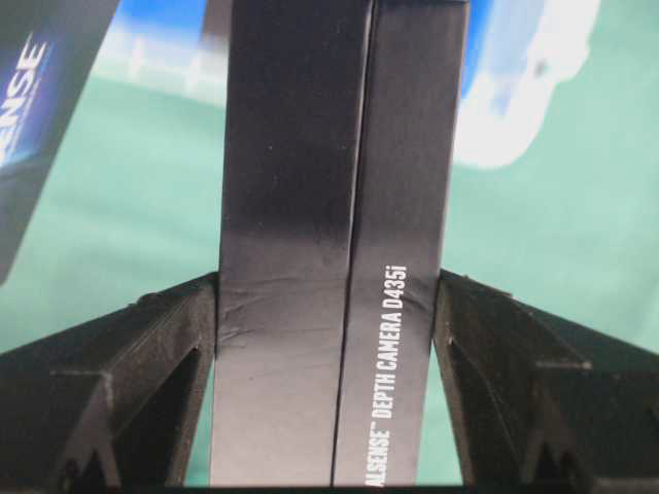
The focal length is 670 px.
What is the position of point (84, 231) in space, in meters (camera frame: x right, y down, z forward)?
(-0.193, -0.020, 0.536)

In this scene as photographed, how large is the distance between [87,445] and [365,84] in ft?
0.286

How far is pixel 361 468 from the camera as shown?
0.518 ft

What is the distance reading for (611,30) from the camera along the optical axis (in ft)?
1.490

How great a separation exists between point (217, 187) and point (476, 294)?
1.341 ft

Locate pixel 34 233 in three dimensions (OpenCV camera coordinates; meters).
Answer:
(-0.235, -0.019, 0.541)

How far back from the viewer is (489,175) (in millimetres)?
492

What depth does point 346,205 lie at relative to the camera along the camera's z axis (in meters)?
0.142

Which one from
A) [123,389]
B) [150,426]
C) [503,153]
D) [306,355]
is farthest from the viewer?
[503,153]

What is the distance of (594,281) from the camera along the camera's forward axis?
0.509 metres

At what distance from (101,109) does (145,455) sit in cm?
43.1

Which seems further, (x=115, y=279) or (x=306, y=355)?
(x=115, y=279)

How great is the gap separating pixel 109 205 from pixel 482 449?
46.0cm

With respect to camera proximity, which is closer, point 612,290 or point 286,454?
point 286,454

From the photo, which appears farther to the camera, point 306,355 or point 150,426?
point 306,355

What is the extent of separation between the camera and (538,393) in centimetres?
9.2

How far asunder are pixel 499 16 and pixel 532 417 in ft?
1.271

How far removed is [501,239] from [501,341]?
416 millimetres

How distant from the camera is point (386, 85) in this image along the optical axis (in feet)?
0.449

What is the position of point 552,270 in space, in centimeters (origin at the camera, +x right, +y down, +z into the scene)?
(17.3, 1.0, 51.0)

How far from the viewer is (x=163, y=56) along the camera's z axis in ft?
1.586

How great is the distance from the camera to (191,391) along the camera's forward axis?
132 mm

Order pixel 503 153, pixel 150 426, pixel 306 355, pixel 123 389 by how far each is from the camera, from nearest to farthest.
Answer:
pixel 123 389 < pixel 150 426 < pixel 306 355 < pixel 503 153
